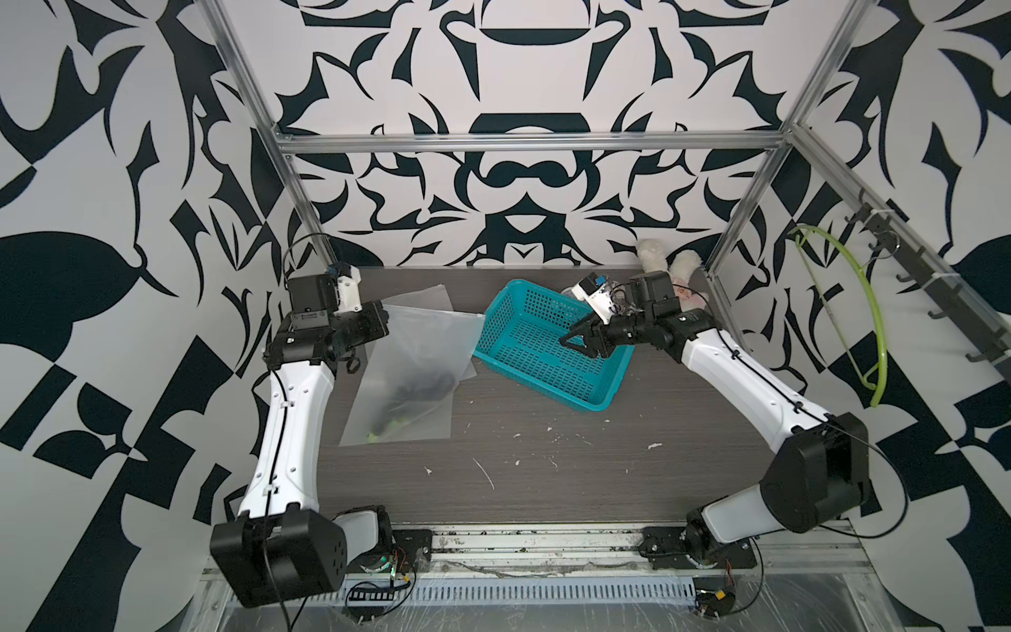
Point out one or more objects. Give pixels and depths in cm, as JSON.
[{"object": "green tube hoop", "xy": [809, 228], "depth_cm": 84.7}]
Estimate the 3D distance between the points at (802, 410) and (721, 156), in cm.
75.6
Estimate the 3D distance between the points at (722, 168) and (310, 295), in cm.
99.9
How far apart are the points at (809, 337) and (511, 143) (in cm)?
80.2
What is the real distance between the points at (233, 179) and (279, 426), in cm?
62.6
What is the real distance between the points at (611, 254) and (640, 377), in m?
0.417
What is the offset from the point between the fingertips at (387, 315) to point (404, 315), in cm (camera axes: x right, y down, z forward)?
2.8, -0.1, 1.6
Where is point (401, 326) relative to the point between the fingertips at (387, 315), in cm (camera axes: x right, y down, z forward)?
1.7, 2.3, 3.8
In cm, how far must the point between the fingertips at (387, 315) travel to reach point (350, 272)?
11.9
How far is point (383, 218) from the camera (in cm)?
112.0
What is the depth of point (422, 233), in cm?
116.8
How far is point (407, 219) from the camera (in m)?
1.129
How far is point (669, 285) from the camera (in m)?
0.651
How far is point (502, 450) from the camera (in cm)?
87.7
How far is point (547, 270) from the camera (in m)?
1.254
